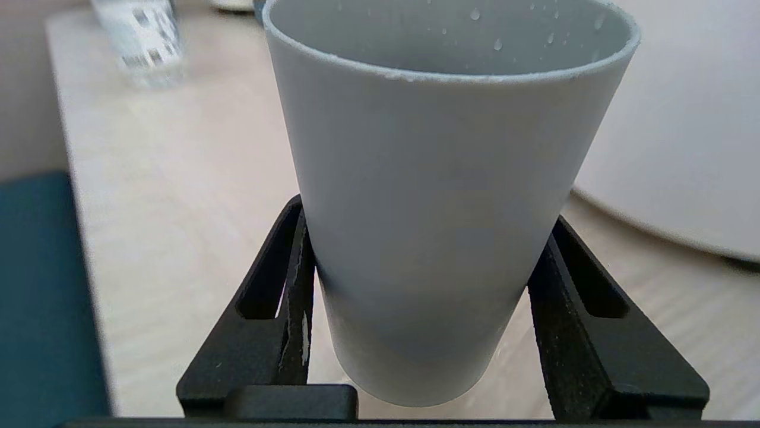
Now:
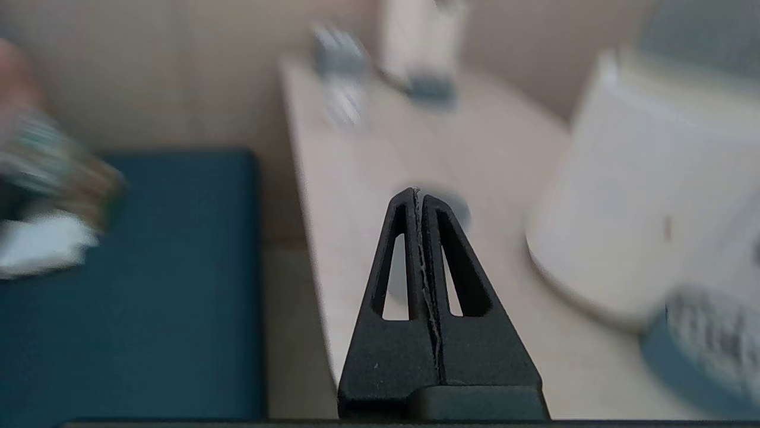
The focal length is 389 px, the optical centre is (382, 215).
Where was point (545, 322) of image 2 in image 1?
[714, 325]
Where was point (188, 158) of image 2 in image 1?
out of view
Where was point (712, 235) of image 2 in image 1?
out of view
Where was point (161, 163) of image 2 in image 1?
out of view
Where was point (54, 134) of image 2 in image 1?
out of view
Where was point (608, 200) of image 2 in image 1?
out of view
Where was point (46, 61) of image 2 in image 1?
out of view
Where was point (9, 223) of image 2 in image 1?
out of view
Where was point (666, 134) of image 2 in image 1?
out of view
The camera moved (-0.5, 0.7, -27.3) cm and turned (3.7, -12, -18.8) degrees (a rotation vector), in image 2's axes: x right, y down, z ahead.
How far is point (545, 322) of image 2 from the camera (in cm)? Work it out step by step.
Same point in image 1: (714, 325)
Lens distortion: small
With the camera's turn undone = (714, 325) rotated by (-3.7, 12, 18.8) degrees = (823, 528)
Parallax in x = 823 − 545 = 278 px
Pixels from centre = 823 − 382 = 441 px
Depth = (focal length × move right − pixels from centre × move ahead) / parallax = (389 × (-0.5) − 441 × (-27.3)) / 278 = (-194.5 − (-12039.3)) / 278 = 11844.8 / 278 = 42.6 cm
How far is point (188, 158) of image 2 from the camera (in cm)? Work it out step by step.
Same point in image 1: out of view, so can't triangulate
Depth by eye ≈ 112.7 cm
